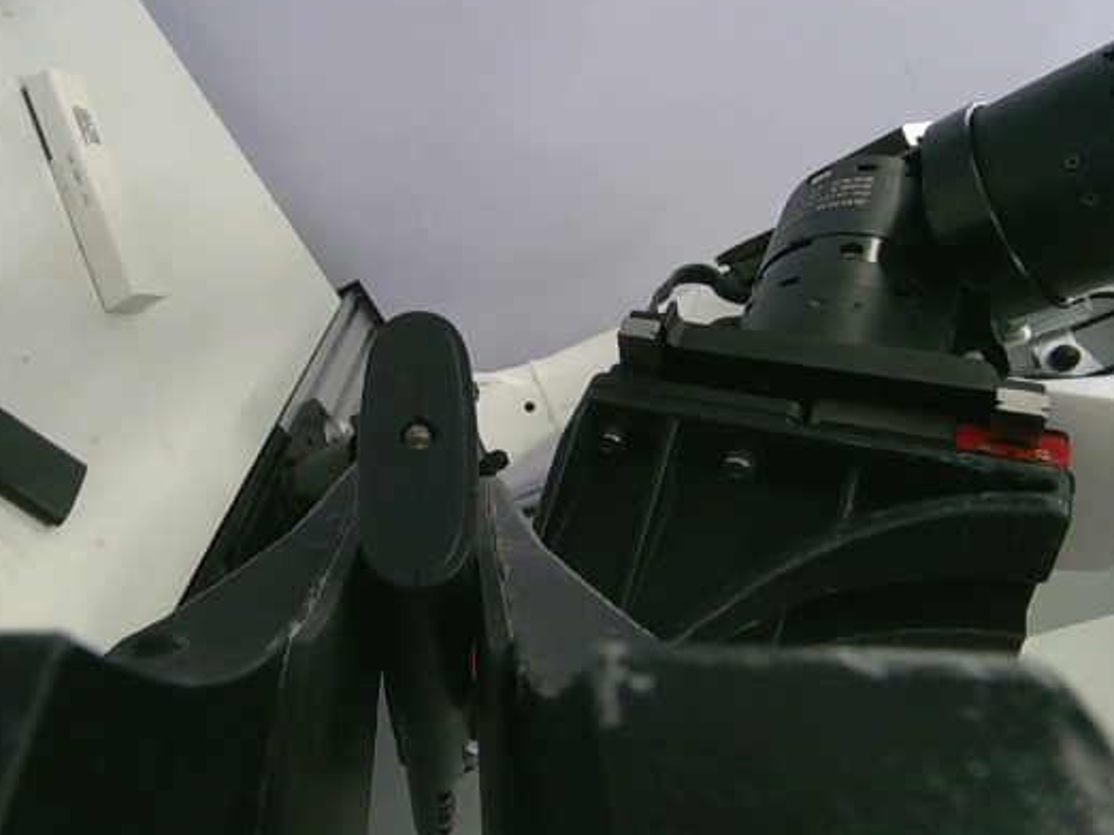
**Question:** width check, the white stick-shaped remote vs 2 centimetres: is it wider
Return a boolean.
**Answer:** true

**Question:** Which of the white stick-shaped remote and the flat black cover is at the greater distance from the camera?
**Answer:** the white stick-shaped remote

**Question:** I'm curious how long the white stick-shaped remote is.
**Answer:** 15.3 centimetres

